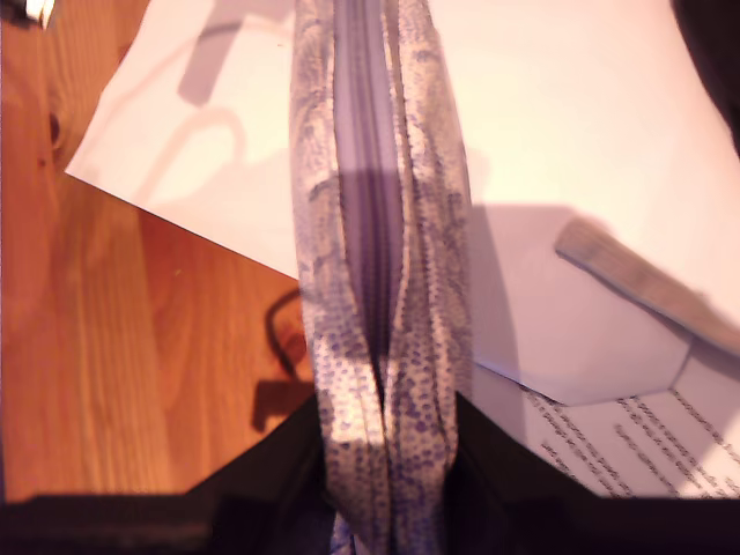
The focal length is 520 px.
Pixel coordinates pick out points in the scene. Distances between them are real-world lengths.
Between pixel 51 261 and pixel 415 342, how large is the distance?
245 millimetres

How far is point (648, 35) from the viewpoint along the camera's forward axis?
22.4 centimetres

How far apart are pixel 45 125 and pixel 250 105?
11.7cm

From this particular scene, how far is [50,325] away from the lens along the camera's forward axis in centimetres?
25.8

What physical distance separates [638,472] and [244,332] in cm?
17.0

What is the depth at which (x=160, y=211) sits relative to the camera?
0.257 meters

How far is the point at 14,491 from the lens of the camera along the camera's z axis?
24.5 centimetres

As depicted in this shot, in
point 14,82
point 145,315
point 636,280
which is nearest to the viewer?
point 636,280

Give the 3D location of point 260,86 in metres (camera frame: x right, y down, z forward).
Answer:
(-0.058, -0.096, 0.259)

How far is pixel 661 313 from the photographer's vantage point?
204mm

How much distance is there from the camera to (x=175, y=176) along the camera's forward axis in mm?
259

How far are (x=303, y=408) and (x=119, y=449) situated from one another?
0.566 ft

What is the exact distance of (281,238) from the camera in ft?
0.794

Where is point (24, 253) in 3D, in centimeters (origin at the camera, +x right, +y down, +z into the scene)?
(-18.0, -1.4, 26.8)

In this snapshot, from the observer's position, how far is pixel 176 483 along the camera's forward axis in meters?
0.231

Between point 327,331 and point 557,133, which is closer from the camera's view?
point 327,331

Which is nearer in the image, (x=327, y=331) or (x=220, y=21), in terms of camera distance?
(x=327, y=331)

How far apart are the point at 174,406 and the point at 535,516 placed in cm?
20.8

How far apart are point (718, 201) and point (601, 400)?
9.1cm

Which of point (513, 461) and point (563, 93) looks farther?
point (563, 93)

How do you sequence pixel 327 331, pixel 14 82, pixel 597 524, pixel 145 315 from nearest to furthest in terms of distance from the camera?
pixel 597 524 → pixel 327 331 → pixel 145 315 → pixel 14 82

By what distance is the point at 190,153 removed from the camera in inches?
10.23

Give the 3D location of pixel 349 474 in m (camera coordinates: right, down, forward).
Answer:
(-0.004, 0.030, 0.081)
